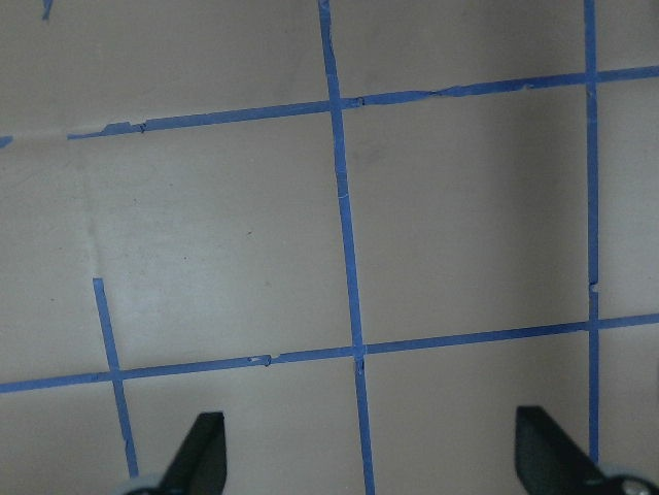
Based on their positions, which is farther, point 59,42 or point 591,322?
point 591,322

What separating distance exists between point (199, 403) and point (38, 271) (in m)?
0.20

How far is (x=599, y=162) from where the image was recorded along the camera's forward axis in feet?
1.50

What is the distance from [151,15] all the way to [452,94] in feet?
0.93

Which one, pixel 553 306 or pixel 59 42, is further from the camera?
pixel 553 306

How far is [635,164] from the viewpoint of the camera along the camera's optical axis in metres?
0.46

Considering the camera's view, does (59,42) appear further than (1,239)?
No

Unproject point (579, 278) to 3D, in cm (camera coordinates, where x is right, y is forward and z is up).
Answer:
(24.4, 47.6, -3.5)

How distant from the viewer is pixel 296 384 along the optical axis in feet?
1.60

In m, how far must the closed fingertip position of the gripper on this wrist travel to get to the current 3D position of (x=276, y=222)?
0.32

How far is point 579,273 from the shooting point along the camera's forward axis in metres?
0.47

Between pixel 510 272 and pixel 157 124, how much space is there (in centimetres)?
36.9

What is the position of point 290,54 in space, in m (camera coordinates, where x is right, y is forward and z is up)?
(-0.041, 0.434, 0.173)

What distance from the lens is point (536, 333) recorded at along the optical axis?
0.48m

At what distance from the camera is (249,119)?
44.3cm

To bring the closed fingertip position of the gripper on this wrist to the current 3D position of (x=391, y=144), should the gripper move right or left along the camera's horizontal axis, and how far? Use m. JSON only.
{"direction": "right", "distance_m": 0.042}

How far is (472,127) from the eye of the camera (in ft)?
1.47

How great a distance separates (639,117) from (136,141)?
47.6cm

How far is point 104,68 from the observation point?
43.3 centimetres

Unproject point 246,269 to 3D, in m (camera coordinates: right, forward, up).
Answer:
(-0.087, 0.468, -0.025)

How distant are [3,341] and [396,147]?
0.43 metres

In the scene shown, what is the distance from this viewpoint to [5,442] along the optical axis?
0.49m

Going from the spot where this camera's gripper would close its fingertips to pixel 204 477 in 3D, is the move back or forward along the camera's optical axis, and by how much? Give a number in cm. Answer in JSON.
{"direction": "back", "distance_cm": 3.8}

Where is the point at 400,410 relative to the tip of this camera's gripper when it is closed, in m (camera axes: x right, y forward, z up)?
(0.056, 0.337, -0.114)

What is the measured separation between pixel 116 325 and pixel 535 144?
1.461ft
